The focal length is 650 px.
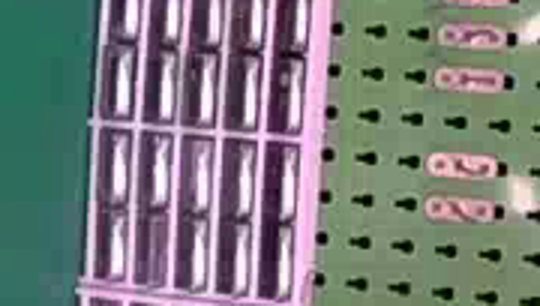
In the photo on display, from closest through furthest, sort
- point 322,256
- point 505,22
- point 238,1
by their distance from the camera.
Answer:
1. point 238,1
2. point 505,22
3. point 322,256

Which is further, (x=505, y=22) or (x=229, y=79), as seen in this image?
(x=505, y=22)

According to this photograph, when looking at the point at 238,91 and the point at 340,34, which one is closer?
the point at 238,91

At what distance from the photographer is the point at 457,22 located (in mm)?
730

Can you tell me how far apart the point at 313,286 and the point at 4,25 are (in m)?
0.461

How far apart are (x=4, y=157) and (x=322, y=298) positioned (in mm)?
415

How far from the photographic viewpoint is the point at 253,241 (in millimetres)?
633

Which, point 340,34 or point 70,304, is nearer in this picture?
point 70,304

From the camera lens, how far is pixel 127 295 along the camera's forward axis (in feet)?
2.153

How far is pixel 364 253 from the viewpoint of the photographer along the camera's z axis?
2.534 ft

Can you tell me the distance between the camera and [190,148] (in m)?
0.639

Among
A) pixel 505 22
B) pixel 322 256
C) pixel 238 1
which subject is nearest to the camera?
pixel 238 1

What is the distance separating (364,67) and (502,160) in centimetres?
19.0

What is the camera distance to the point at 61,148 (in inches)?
23.86

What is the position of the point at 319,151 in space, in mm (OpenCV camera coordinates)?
(56, -3, 730)

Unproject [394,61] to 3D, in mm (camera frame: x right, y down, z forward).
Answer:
(146, -108, 747)

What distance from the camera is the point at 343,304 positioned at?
0.782 meters

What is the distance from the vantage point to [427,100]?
0.744 meters

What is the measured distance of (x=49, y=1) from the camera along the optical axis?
1.835 feet

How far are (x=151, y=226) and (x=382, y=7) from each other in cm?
35.8

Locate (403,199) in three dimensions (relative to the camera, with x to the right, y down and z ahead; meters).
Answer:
(0.159, 0.054, 0.775)

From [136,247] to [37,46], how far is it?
22.0 centimetres

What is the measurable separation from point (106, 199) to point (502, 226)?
43.8 centimetres
